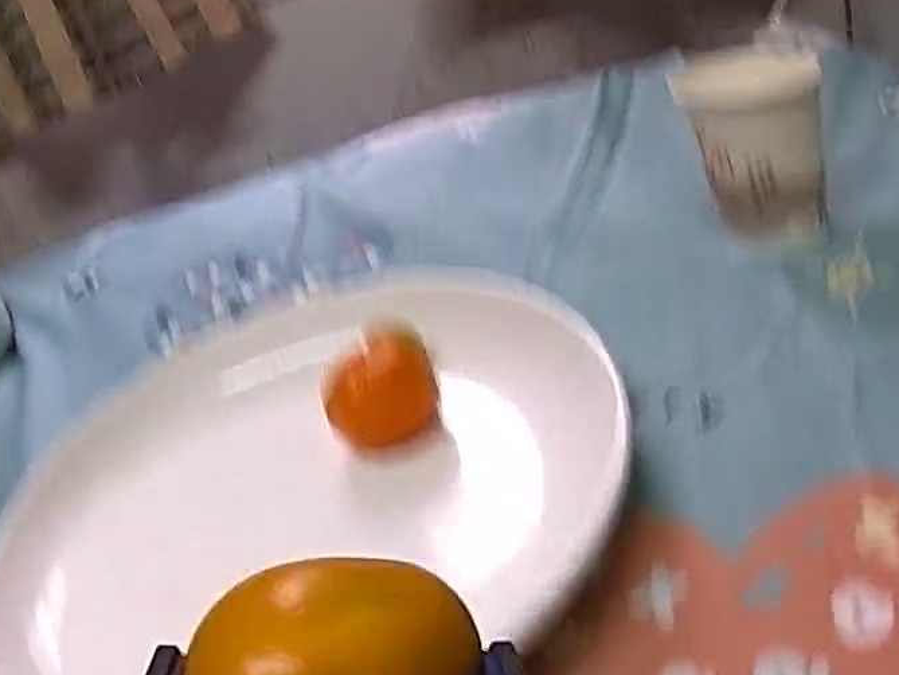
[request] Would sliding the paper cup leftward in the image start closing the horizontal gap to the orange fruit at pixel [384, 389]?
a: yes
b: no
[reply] a: yes
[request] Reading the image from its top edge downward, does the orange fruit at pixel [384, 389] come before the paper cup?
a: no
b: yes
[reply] a: no
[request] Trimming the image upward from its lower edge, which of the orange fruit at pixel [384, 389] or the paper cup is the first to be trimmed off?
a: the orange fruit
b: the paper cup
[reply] a: the orange fruit
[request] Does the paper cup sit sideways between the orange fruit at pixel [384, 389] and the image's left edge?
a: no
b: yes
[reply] a: no
